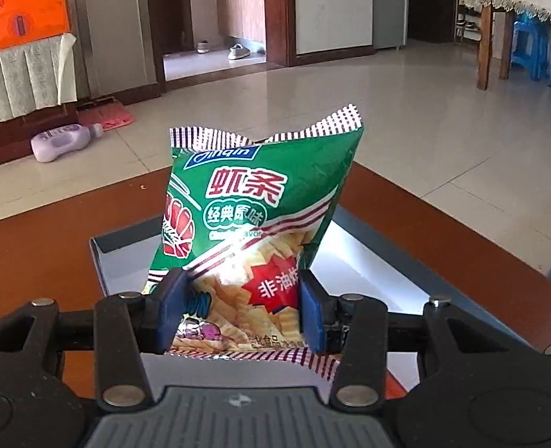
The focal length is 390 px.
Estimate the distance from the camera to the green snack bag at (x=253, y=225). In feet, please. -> 0.5 feet
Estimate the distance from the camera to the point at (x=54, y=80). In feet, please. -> 4.7 feet
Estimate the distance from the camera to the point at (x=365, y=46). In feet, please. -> 9.5 feet
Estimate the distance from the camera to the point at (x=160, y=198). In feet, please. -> 1.3 feet
